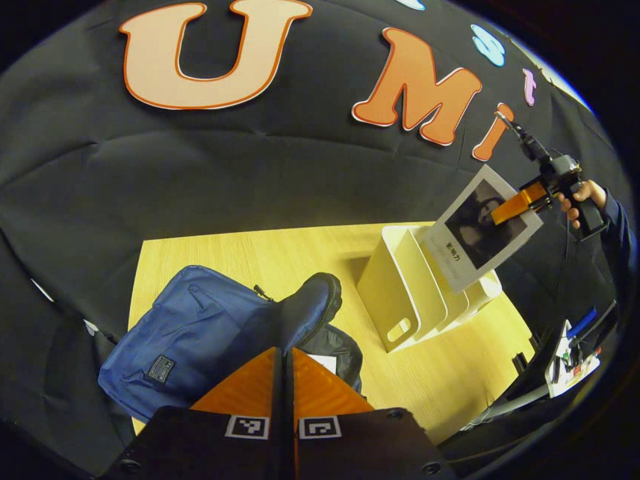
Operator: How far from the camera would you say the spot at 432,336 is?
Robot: That's 50.7 cm.
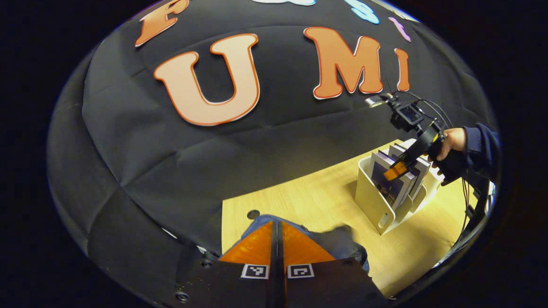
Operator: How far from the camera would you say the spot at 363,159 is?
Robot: That's 44.0 cm.
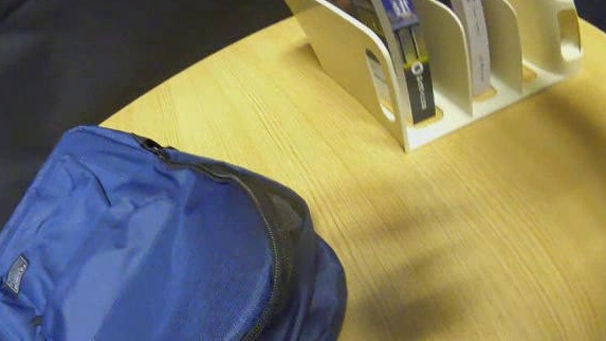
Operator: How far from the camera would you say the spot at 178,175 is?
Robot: That's 27.3 cm.
